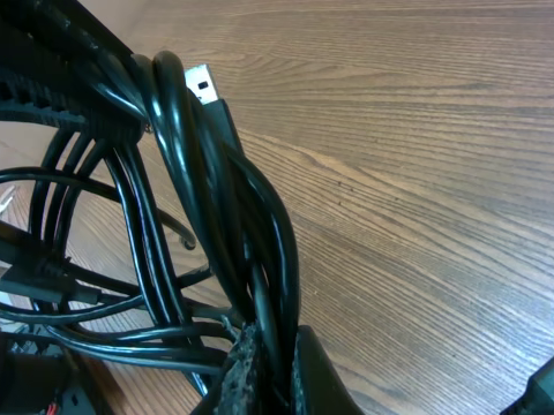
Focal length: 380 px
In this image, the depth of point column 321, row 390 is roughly 6.1 centimetres.
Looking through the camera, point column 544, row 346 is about 24.6 centimetres away.
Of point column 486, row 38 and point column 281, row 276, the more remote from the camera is point column 486, row 38.
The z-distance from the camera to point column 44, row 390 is 42.3 centimetres.
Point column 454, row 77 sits 37.2 centimetres from the camera.
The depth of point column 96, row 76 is 9.6 centimetres.
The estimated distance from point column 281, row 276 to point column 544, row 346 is 24.5 centimetres.
